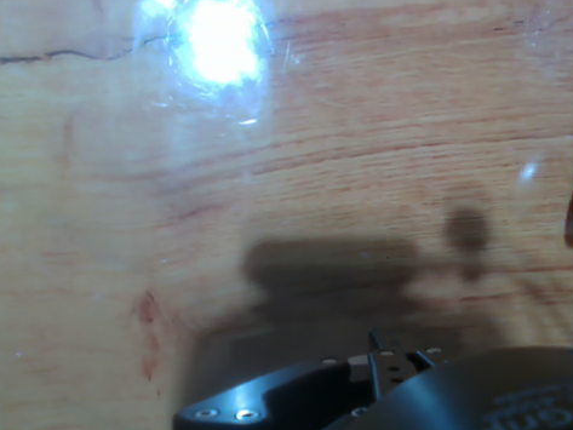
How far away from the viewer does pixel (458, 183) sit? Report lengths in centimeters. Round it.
32 cm.

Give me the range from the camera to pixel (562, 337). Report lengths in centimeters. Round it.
34 cm.

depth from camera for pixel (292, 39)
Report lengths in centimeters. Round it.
30 cm.

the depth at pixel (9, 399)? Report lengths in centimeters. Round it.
31 cm.

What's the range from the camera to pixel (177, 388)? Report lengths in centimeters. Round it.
32 cm.

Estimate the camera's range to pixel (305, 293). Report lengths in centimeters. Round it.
32 cm.

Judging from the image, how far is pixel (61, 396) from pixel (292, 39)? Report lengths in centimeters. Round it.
24 cm.

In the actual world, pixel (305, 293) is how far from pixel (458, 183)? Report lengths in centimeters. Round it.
11 cm.

